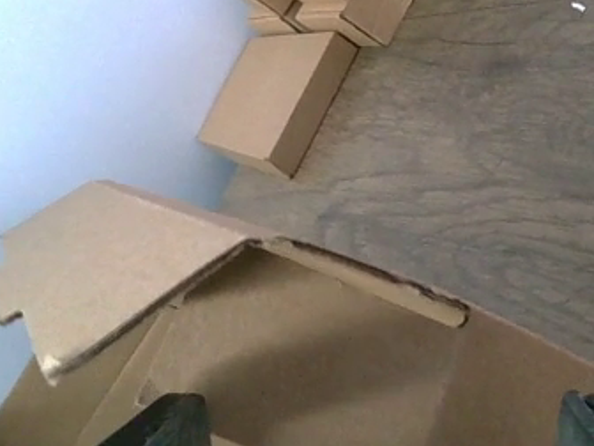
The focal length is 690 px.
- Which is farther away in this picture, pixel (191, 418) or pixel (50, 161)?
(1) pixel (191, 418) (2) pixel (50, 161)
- 2
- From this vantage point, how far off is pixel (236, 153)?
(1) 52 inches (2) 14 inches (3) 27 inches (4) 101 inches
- 3
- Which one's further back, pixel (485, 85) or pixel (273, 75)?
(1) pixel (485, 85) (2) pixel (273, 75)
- 2
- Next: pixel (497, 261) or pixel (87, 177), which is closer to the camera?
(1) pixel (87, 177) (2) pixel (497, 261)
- 2
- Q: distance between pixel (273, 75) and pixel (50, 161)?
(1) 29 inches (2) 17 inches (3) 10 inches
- 3
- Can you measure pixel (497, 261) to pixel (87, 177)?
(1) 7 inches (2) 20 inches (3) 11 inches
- 2
